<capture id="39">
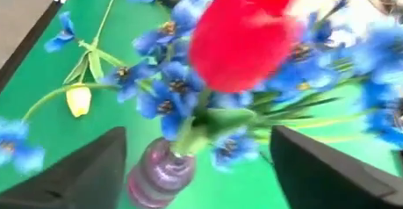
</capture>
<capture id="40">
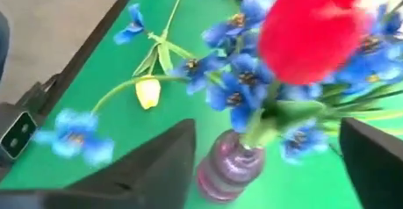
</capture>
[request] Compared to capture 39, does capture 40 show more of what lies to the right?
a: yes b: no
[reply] b: no
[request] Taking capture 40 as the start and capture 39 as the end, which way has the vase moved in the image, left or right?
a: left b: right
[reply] a: left
